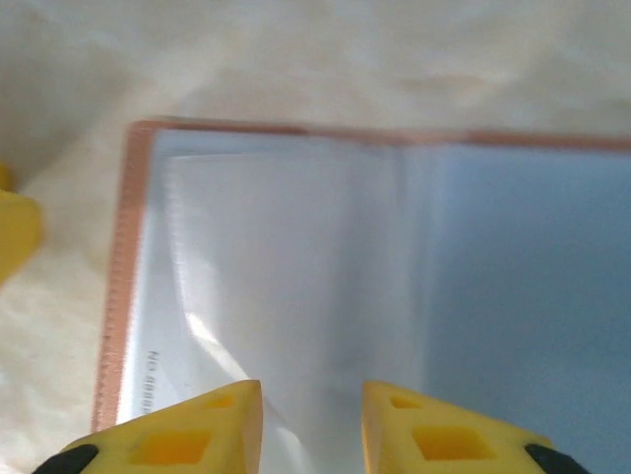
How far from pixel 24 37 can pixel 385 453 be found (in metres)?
0.184

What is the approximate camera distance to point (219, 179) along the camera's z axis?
0.428 feet

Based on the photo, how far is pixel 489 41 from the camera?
0.112 metres

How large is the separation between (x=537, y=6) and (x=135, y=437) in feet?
0.438

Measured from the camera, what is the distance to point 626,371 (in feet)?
0.327

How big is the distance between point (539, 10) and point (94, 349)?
0.166 meters

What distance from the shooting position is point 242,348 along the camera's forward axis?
125 mm

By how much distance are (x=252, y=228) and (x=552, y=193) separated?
0.268 feet

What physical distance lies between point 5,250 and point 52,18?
3.59 inches

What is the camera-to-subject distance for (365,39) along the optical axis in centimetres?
12.1

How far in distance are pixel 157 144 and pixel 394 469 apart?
0.385 feet

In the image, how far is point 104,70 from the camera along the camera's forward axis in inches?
5.69

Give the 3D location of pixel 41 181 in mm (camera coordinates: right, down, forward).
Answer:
(-99, -20, 149)

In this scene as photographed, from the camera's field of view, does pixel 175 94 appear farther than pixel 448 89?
Yes

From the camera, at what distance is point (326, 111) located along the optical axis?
0.123 metres

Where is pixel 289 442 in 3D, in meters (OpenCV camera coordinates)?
(-0.008, 0.059, 0.120)

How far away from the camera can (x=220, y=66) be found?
13.3 cm

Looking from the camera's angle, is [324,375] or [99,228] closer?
[324,375]

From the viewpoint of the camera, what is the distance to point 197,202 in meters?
0.132

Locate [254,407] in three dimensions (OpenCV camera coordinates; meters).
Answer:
(-0.012, 0.033, 0.081)
